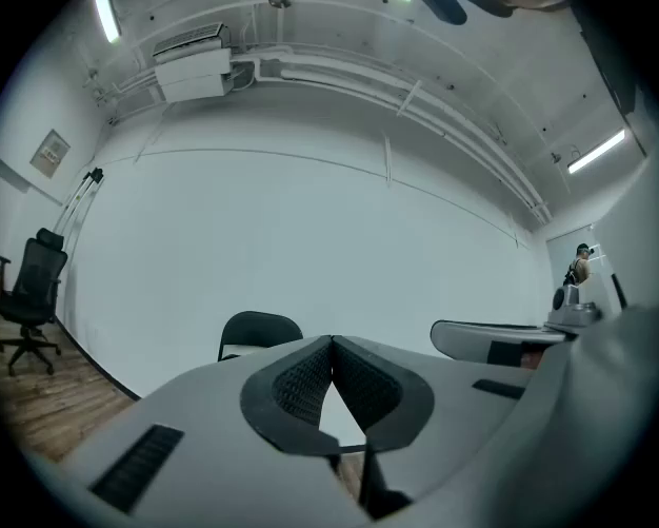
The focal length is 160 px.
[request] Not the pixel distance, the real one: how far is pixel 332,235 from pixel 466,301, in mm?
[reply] 1295 millimeters
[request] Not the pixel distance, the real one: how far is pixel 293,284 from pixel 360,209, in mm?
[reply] 653 millimeters
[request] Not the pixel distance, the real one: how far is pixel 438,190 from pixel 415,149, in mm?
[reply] 502 millimeters
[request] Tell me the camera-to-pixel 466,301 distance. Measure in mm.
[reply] 1113 millimeters
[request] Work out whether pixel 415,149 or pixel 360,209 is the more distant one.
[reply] pixel 415,149
